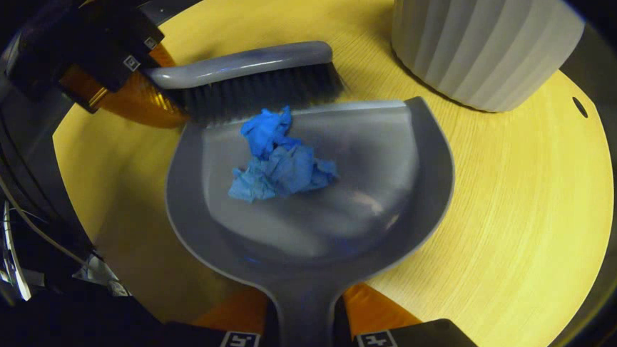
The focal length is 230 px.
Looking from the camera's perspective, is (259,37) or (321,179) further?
(259,37)

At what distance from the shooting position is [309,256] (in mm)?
138

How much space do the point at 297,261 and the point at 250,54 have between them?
157 millimetres

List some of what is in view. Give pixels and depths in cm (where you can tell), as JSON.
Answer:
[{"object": "dustpan", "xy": [416, 199], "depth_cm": 13.7}, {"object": "blue paper", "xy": [277, 156], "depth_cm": 15.8}, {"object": "broom", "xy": [252, 82], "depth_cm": 15.3}, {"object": "garbage bin", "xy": [480, 28]}]

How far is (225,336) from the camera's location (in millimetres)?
61

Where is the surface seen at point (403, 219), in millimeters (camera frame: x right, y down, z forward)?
(61, 33, 135)

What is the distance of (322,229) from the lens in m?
0.14

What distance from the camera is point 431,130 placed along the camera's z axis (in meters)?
0.14

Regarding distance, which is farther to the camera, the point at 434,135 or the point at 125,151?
the point at 125,151

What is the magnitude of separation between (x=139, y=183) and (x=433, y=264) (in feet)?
0.88

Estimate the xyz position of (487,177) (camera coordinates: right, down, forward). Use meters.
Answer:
(0.143, 0.003, 0.142)

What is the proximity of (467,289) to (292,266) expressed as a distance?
12.7cm

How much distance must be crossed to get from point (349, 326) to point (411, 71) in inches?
9.47

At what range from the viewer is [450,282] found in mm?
117

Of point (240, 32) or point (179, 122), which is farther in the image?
point (240, 32)

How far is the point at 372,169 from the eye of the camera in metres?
0.15

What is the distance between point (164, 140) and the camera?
0.20m

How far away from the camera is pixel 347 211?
5.75 inches
